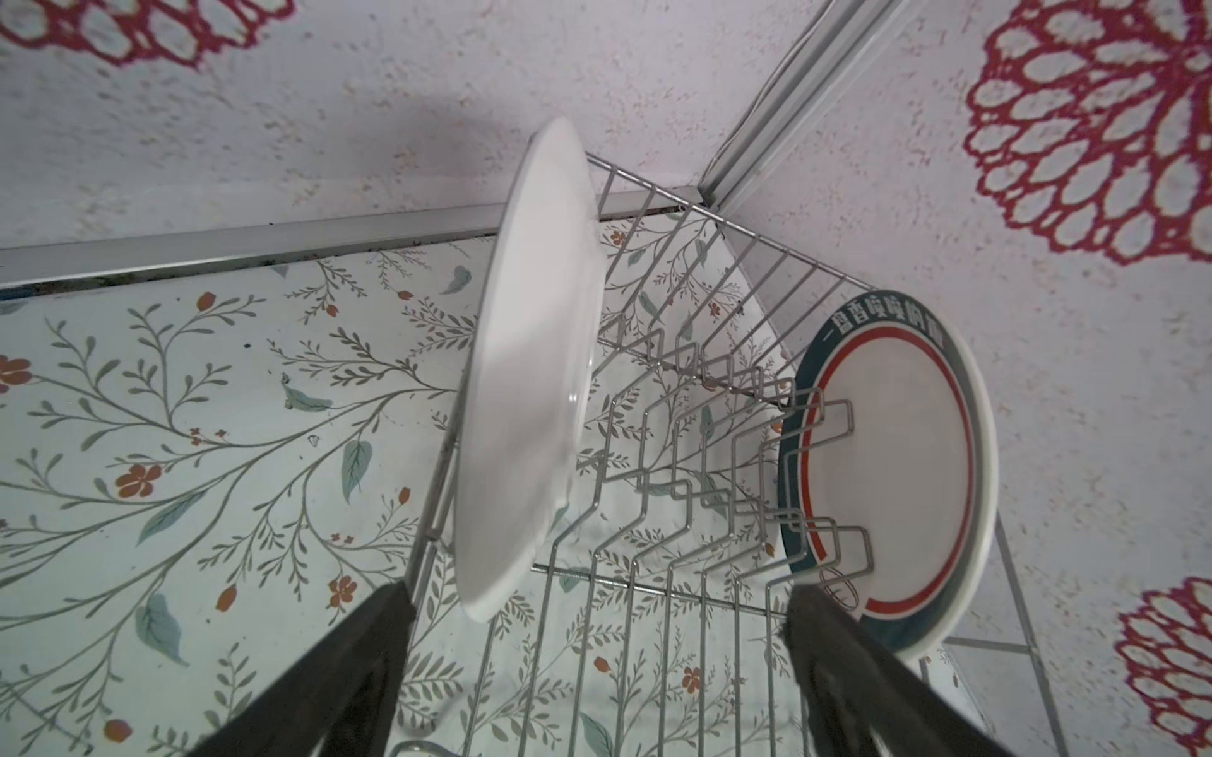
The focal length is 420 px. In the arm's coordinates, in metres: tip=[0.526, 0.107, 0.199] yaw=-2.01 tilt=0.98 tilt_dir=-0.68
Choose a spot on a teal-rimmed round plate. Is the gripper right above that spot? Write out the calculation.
Teal-rimmed round plate: pixel (903, 479)
Spot straight below the gripper: (490, 603)
Error right in the picture ≈ 0.191 m
Error up in the picture ≈ 0.054 m
Picture right, in the arm's axes = (cos(yaw), sin(yaw)) = (cos(-2.01), sin(-2.01)) = (-0.425, -0.905)
Picture up, in the arm's axes = (-sin(yaw), cos(yaw)) = (0.905, -0.425)
Move = error right · picture right + error up · picture up = 0.191 · (-0.425, -0.905) + 0.054 · (0.905, -0.425) = (-0.032, -0.196) m
New position = tip + move = (0.526, 0.107) + (-0.032, -0.196) = (0.494, -0.089) m
Length of the move = √((-0.032)² + (-0.196)²) = 0.199 m
Lined up (within 0.02 m)? 0.199 ≥ 0.02, so no
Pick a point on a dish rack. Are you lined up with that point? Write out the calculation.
Dish rack: pixel (696, 364)
Spot straight below the gripper: (490, 603)
Error right in the picture ≈ 0.154 m
Error up in the picture ≈ 0.171 m
Picture right, in the arm's axes = (cos(yaw), sin(yaw)) = (cos(-2.01), sin(-2.01)) = (-0.425, -0.905)
Picture up, in the arm's axes = (-sin(yaw), cos(yaw)) = (0.905, -0.425)
Move = error right · picture right + error up · picture up = 0.154 · (-0.425, -0.905) + 0.171 · (0.905, -0.425) = (0.089, -0.212) m
New position = tip + move = (0.526, 0.107) + (0.089, -0.212) = (0.615, -0.105) m
Length of the move = √(0.089² + (-0.212)²) = 0.230 m
Lined up (within 0.02 m)? 0.230 ≥ 0.02, so no
